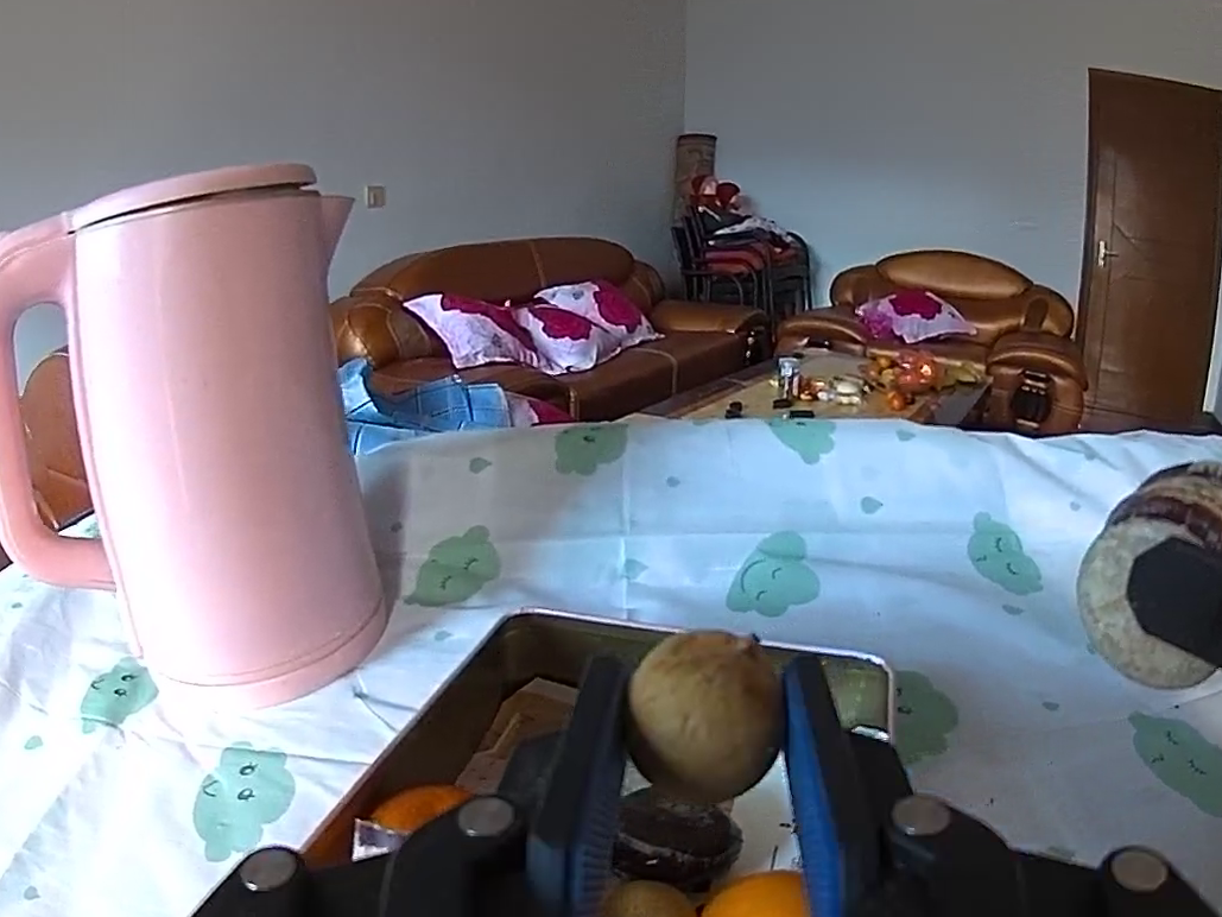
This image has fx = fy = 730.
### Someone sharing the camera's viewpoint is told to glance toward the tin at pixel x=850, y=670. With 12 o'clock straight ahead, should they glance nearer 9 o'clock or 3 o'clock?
3 o'clock

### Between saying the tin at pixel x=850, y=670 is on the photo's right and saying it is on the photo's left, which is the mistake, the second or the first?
the second

